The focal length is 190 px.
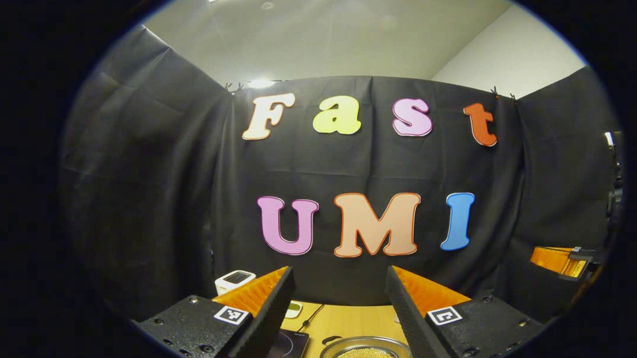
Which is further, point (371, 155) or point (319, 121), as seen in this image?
point (319, 121)

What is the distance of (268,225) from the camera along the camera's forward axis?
85.6cm

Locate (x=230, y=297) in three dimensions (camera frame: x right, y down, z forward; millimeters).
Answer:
(-59, 83, 89)

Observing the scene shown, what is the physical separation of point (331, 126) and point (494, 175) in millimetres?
822

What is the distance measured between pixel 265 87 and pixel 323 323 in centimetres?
146.8

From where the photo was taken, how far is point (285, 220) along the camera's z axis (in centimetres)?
83.4

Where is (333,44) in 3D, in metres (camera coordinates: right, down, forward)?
(0.112, -1.799, 1.713)

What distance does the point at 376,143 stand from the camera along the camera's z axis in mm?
779

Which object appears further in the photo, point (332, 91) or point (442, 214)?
point (332, 91)

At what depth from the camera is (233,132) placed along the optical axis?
1029 mm

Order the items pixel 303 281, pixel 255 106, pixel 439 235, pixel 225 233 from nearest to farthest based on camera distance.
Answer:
pixel 439 235 < pixel 303 281 < pixel 225 233 < pixel 255 106

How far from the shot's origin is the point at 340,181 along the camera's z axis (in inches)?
31.06

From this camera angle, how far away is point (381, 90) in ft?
2.705

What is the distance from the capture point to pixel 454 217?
624 millimetres

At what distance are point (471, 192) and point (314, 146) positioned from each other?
75.1 cm

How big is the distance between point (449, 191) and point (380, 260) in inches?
17.47

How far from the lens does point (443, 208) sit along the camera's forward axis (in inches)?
25.56

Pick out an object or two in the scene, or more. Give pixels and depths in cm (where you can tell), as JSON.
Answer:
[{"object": "worktop", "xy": [347, 325], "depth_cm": 54.7}, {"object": "induction cooktop", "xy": [285, 349]}]
